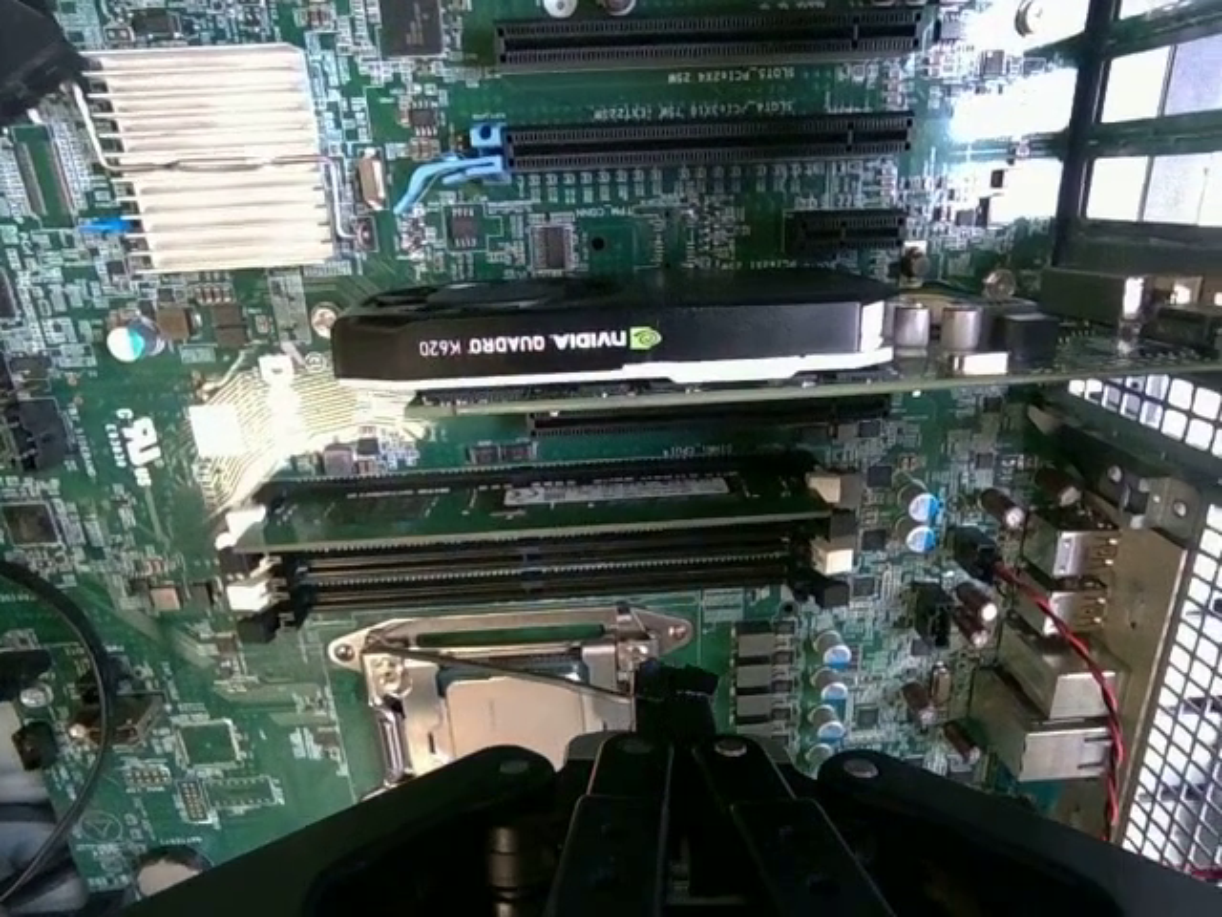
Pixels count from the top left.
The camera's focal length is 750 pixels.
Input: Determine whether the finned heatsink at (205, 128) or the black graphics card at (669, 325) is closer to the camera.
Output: black graphics card
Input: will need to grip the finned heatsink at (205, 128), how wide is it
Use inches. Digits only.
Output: 1.8
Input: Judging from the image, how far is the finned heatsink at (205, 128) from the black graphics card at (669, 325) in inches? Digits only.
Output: 4.5
